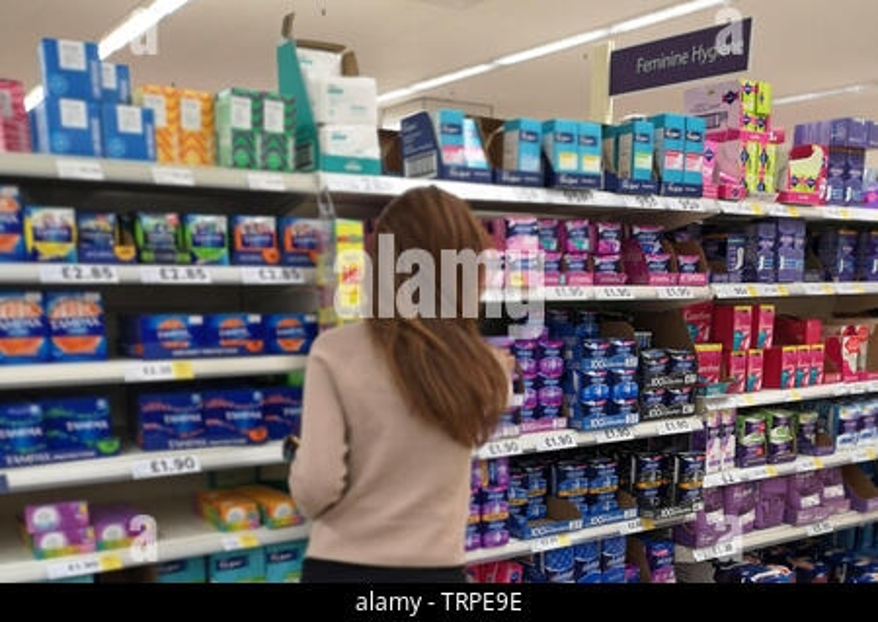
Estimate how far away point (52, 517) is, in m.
2.066
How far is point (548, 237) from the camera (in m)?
2.803
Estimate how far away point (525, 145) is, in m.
2.709
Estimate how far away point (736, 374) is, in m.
3.402
